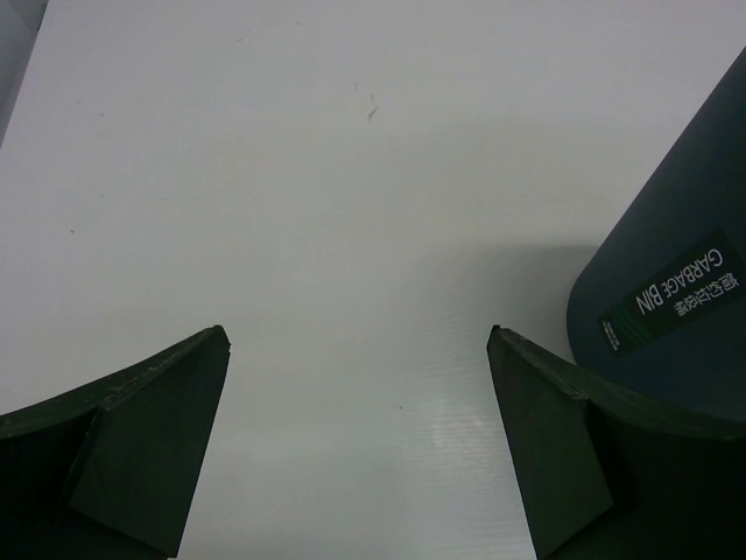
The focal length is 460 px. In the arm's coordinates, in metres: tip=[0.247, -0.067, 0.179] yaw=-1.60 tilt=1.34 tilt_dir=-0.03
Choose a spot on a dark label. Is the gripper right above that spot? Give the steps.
Dark label: pixel (705, 277)
Spot straight below the gripper: (366, 428)
Gap right in the image ~ 0.138 m
Gap up in the image ~ 0.030 m
Image right, in the arm's axes = (cos(yaw), sin(yaw)) = (cos(-1.60), sin(-1.60)) = (-0.029, -1.000)
Image up, in the arm's axes = (-sin(yaw), cos(yaw)) = (1.000, -0.029)
Move = gap right * image right + gap up * image up = 0.138 * (-0.029, -1.000) + 0.030 * (1.000, -0.029) = (0.026, -0.139) m
New position = tip + move = (0.247, -0.067) + (0.026, -0.139) = (0.273, -0.206) m
Length of the move = sqrt(0.026**2 + (-0.139)**2) = 0.141 m
Lined up (within 0.02 m)? 0.141 >= 0.02, so no
